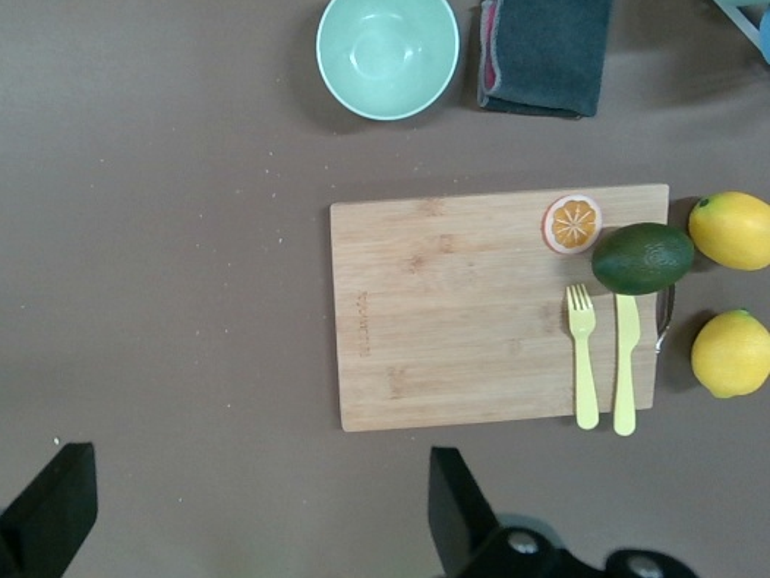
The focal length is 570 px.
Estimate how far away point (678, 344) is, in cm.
58.6
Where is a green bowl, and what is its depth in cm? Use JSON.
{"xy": [390, 43], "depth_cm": 50.8}
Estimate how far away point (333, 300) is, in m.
0.57
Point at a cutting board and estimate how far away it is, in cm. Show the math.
Position in the image: (501, 303)
Edge pixels: (497, 194), (511, 419)
Size in the image = sqrt((511 - 497)**2 + (419 - 194)**2) = 225 px
Physical size ~ 23.6 cm
Distance = focal length * physical size / size in the image = 570 * 23.6 / 225 = 59.8 cm
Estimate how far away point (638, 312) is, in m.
0.56
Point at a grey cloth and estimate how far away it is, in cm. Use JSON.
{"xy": [548, 29], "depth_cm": 50.2}
